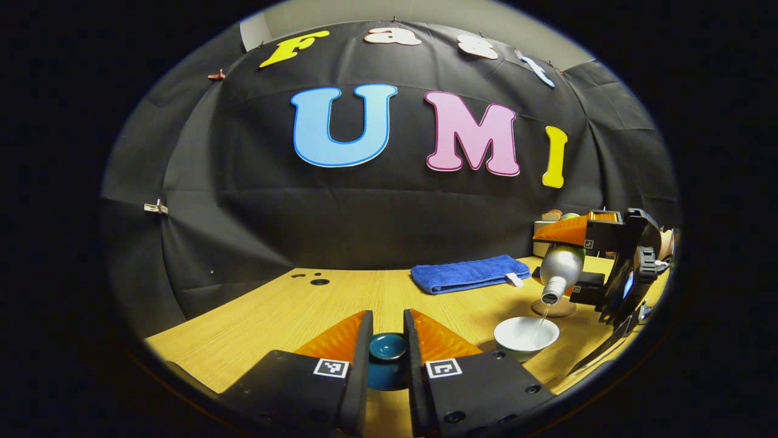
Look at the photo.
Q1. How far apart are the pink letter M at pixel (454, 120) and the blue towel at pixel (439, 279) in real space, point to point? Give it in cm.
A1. 54.8

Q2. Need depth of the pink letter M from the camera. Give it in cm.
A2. 51.8

